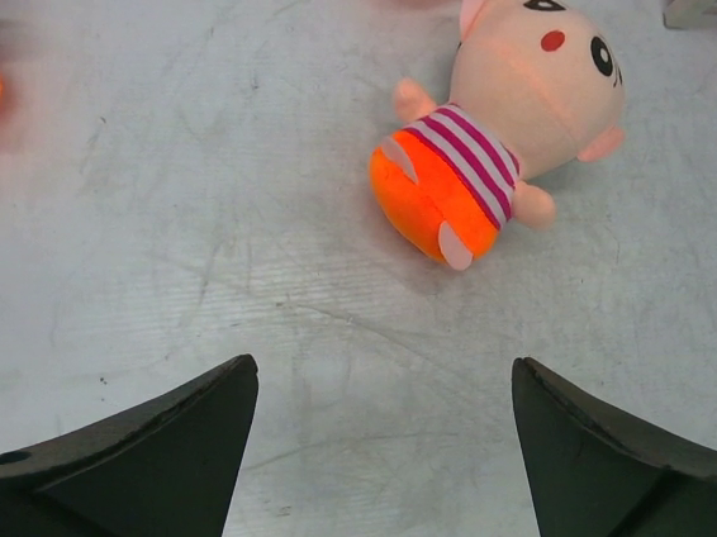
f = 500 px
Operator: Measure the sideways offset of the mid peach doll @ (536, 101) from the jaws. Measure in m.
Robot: right: 0.074 m
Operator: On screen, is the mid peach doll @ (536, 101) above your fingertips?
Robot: yes
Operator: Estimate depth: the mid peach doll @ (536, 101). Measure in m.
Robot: about 0.265 m
